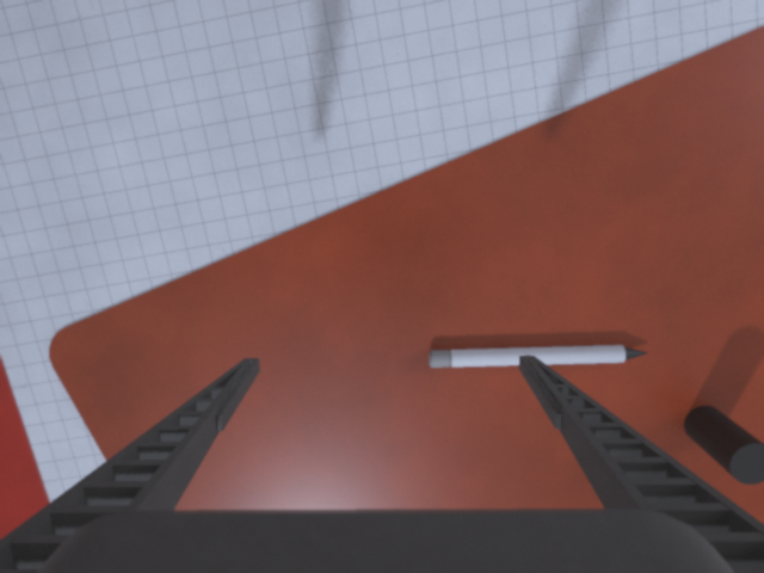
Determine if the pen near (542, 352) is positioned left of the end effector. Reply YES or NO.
NO.

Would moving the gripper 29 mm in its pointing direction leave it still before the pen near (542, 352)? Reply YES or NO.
YES.

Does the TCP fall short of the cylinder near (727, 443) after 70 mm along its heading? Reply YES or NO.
NO.

